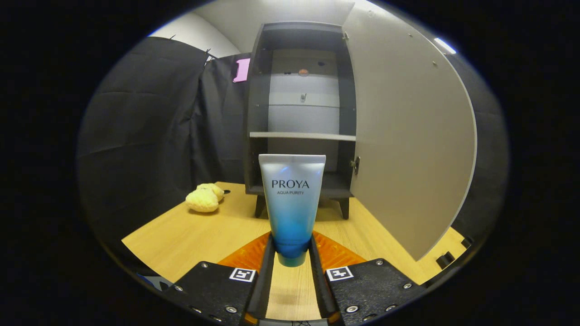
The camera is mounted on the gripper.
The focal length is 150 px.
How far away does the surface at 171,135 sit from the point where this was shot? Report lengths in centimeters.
I'd estimate 71.9 centimeters.
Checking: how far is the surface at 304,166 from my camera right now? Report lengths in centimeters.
It's about 9.4 centimeters away.
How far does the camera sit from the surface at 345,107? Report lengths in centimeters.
About 54.9 centimeters.
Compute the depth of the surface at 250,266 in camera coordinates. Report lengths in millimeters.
74 millimeters or so.
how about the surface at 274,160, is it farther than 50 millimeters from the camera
yes
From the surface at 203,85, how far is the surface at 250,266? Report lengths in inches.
Roughly 52.4 inches.
